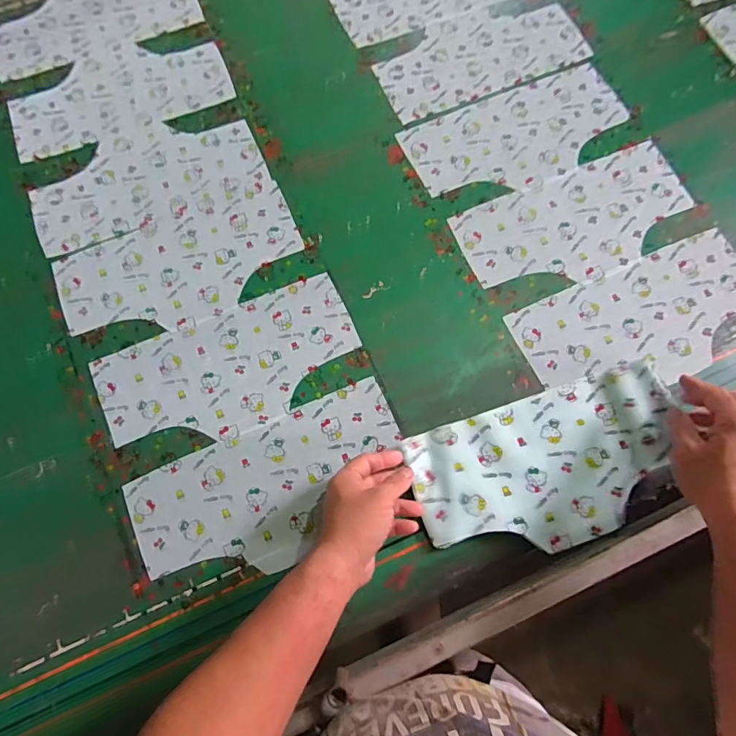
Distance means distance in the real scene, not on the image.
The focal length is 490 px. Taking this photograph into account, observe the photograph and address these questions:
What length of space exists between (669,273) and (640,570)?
103.1 cm

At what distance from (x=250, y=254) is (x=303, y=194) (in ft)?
0.397

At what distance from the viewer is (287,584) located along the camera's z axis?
0.408 meters

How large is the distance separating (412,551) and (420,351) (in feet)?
0.829

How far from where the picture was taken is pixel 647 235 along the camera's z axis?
2.305 ft

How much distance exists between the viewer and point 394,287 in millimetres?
672

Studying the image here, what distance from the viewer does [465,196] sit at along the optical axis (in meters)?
0.727

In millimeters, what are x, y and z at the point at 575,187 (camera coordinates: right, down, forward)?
(298, -255, 733)

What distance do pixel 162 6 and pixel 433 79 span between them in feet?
1.545

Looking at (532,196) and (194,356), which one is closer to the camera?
(194,356)

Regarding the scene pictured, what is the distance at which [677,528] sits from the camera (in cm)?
54.6

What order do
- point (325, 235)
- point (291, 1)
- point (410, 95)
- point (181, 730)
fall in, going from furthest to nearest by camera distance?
point (291, 1) > point (410, 95) > point (325, 235) > point (181, 730)

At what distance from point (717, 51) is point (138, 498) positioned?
1098 mm

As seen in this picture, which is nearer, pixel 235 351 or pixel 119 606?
pixel 119 606

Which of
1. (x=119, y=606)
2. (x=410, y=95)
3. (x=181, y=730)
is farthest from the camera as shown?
(x=410, y=95)

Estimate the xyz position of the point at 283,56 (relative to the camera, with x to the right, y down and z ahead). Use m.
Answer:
(-0.137, -0.492, 0.833)

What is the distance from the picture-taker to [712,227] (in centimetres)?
70.7

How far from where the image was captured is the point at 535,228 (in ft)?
2.316

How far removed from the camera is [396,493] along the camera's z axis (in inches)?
19.01

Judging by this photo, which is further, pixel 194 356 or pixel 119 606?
pixel 194 356

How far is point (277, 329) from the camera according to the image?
64.6cm

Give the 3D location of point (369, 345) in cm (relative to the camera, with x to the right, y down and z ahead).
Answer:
(0.1, -2.6, 63.6)

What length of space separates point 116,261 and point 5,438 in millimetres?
270
